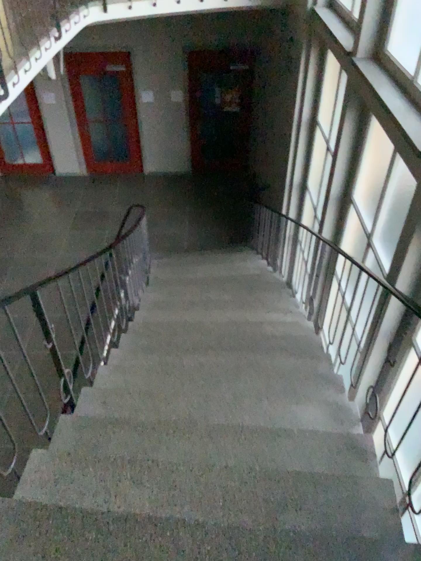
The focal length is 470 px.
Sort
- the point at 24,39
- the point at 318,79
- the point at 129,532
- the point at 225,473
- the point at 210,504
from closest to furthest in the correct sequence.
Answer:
the point at 129,532, the point at 210,504, the point at 225,473, the point at 24,39, the point at 318,79

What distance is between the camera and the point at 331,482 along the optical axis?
2.03 meters

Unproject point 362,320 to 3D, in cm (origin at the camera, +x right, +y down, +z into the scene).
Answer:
(129, 39, 397)

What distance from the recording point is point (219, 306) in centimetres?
452

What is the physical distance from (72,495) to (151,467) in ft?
1.15

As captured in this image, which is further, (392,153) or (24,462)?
(392,153)

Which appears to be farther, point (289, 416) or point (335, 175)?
point (335, 175)

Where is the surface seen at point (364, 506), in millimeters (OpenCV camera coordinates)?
(628, 944, 1910)

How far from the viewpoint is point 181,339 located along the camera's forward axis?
3.69m

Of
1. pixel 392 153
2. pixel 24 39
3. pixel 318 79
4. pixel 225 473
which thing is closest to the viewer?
pixel 225 473

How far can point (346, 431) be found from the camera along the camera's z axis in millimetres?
2430

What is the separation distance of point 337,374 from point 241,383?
75cm

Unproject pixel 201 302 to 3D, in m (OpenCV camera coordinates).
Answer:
(-0.08, 0.28, 4.65)

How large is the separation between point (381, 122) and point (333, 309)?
213 cm

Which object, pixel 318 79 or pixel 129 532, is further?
pixel 318 79

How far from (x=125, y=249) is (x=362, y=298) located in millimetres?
2136

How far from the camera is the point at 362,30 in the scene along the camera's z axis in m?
3.56

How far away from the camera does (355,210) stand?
4090 mm

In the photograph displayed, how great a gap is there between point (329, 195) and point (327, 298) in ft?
3.37

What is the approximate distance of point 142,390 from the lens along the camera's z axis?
282 centimetres

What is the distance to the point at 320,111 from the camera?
481 centimetres

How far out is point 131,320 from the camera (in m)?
4.09

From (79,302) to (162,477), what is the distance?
1.20m
